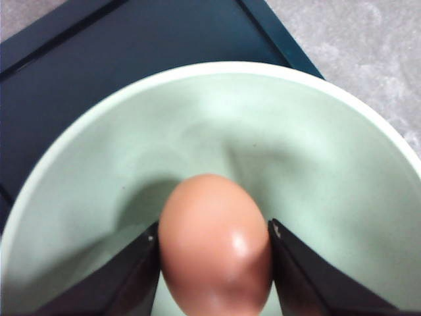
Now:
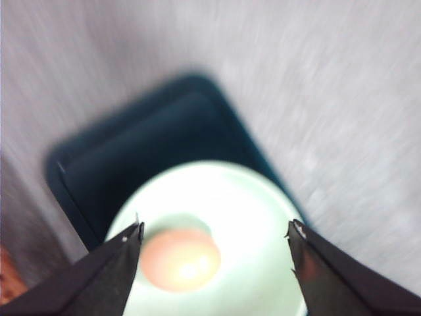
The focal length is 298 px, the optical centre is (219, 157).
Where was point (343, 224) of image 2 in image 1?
out of view
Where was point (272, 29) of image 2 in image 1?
out of view
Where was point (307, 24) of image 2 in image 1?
out of view
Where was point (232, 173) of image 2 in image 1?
[285, 72]
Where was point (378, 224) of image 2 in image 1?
out of view
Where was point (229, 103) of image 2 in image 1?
out of view
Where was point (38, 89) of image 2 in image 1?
out of view
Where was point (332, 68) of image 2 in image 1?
out of view
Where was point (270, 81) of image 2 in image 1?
out of view
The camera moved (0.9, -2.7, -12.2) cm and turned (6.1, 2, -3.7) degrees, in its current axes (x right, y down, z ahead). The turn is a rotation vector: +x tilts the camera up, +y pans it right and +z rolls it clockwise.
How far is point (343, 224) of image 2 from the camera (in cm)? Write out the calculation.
In image 1: out of view, so can't triangulate
Estimated depth: about 28.2 cm
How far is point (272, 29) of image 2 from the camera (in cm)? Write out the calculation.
In image 1: out of view, so can't triangulate
Estimated depth: about 31.0 cm
